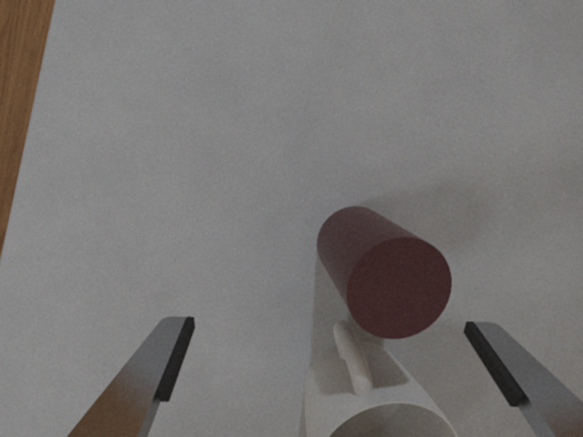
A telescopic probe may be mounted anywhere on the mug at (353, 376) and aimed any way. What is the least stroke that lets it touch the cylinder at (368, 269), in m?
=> About 0.014 metres.
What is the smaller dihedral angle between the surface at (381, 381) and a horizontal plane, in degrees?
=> About 87°.
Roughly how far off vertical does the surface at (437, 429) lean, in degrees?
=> About 4°.
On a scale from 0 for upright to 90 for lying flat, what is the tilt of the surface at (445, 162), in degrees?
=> About 90°.
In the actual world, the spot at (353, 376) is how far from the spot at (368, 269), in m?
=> About 0.064 metres.
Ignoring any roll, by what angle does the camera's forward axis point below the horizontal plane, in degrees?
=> About 76°.
